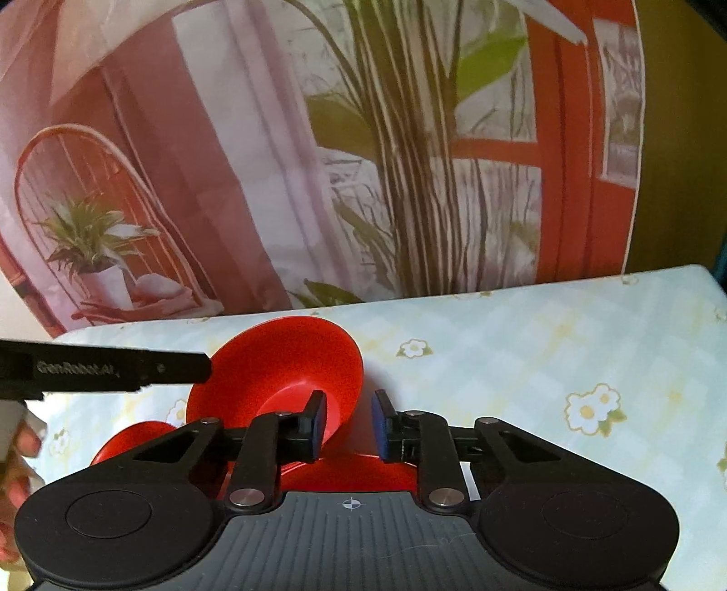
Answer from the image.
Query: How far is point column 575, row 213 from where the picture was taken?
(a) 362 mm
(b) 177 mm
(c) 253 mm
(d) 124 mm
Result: c
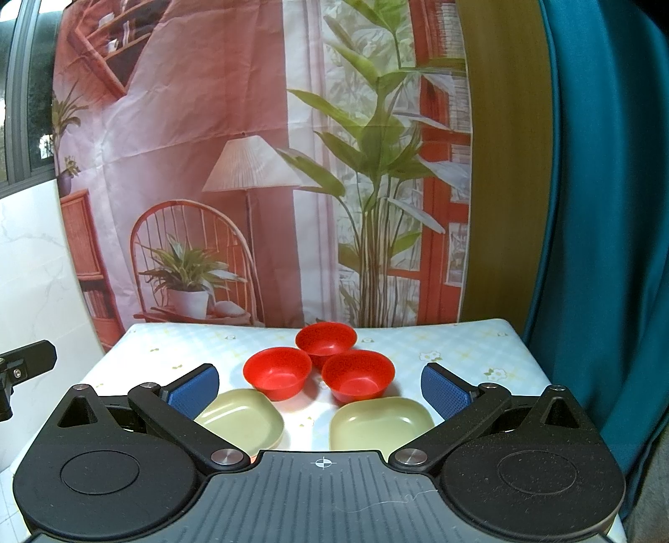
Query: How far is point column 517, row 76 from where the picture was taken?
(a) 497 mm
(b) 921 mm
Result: a
